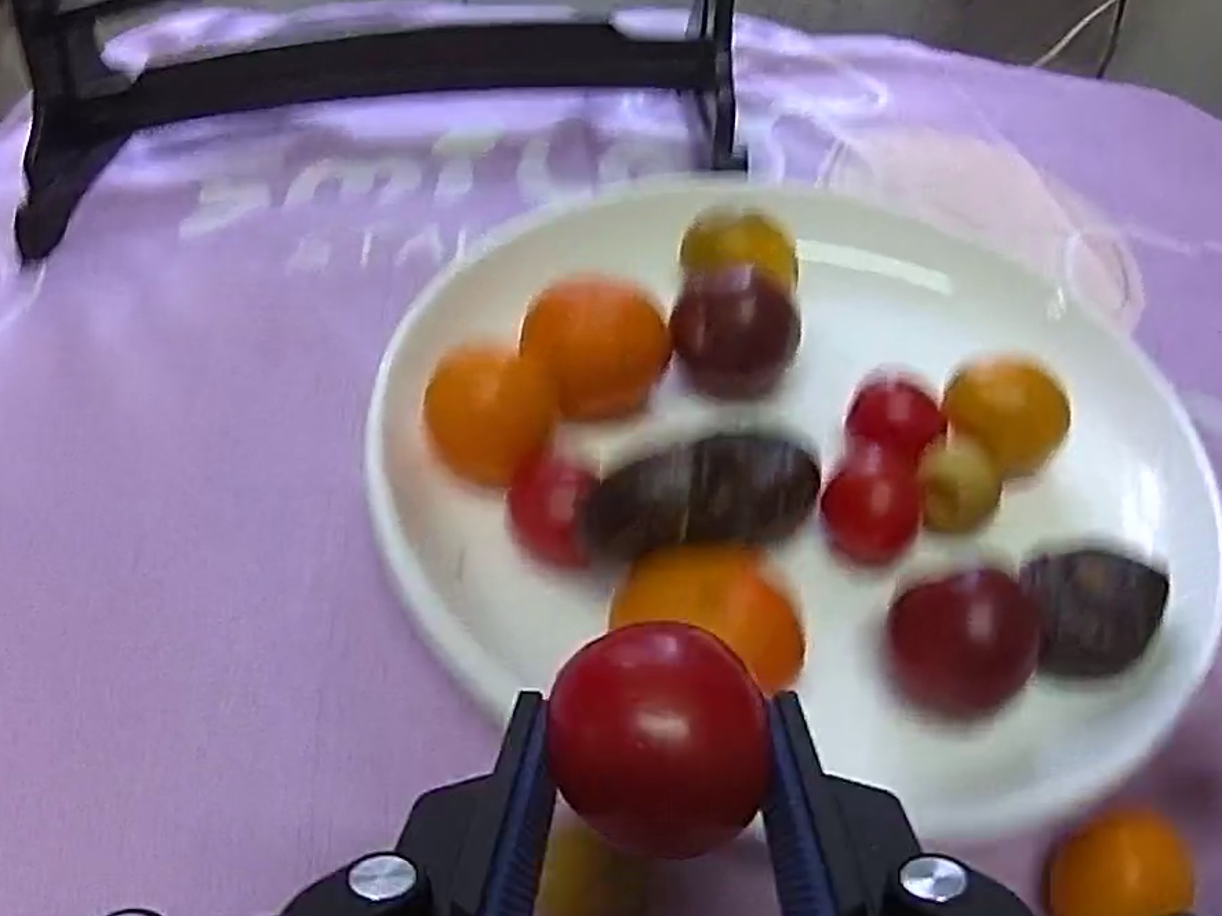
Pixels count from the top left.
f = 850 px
- If the gripper always grabs whichever remaining object is closest to the camera, would it grab the small orange at (716, 589) later than the red tomato at (654, 720)?
= yes
- If depth keying removed only the more distant of the red tomato at (654, 720) and the smooth orange fruit at (600, 340), would the smooth orange fruit at (600, 340) disappear from the picture?
= yes
